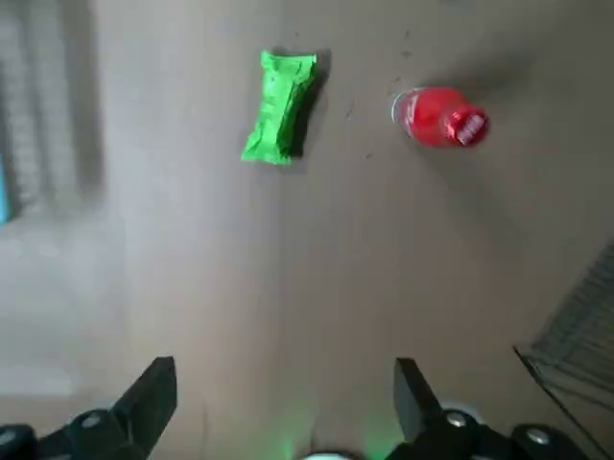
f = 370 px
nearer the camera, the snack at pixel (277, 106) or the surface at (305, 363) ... The snack at pixel (277, 106).
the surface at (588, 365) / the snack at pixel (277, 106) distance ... 0.561m.
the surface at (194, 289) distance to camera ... 0.528m.
